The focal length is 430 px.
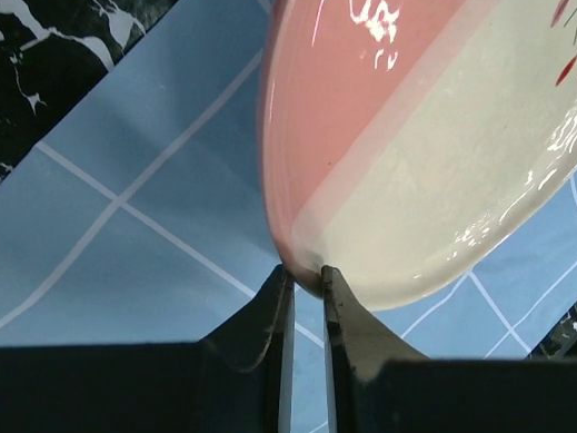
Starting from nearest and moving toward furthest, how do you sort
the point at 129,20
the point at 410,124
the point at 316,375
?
the point at 129,20 → the point at 410,124 → the point at 316,375

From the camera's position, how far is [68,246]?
0.496 ft

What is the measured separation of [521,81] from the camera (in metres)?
0.17

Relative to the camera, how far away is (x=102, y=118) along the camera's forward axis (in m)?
0.14

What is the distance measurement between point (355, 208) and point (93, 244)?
92mm

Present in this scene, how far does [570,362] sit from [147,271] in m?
0.15

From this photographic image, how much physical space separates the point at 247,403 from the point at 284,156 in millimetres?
89

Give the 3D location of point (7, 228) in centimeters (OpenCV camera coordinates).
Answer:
(-8.9, 0.4, 14.1)

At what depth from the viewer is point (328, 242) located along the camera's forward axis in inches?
6.07

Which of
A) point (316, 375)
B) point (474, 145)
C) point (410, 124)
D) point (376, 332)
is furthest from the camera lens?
point (316, 375)

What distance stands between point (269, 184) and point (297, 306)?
91 mm

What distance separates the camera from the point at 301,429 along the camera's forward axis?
0.24 m

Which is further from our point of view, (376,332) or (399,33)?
(399,33)

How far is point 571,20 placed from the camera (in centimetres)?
16.5

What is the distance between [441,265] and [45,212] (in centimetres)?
16.2

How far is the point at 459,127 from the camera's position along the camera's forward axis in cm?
16.8

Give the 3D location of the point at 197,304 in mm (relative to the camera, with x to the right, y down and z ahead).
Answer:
(-37, 36, 180)

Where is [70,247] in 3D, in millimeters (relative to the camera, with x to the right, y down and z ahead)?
(-74, 11, 152)

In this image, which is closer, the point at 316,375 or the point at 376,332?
the point at 376,332

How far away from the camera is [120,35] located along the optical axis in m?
0.13

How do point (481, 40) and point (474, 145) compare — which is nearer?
point (481, 40)

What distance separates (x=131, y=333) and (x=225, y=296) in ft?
0.13

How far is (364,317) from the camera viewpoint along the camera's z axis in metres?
0.10
